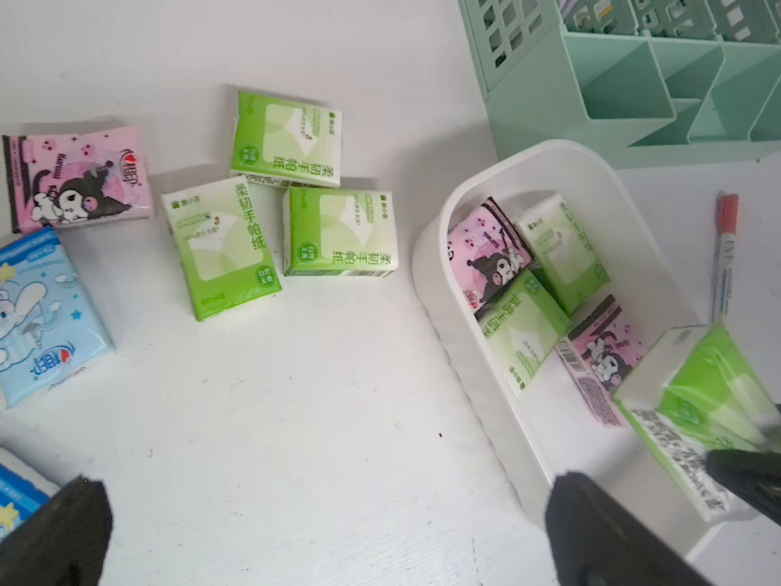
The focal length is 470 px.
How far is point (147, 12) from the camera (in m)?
0.34
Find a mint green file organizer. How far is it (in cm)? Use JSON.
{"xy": [694, 69], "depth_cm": 38.9}
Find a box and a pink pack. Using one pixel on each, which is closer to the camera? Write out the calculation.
Box: pixel (337, 222), depth ≈ 30.4 cm
Pink pack: pixel (78, 178), depth ≈ 26.7 cm
Depths: 26.7 < 30.4
Closer: pink pack
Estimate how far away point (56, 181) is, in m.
0.26
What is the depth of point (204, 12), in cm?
35.2
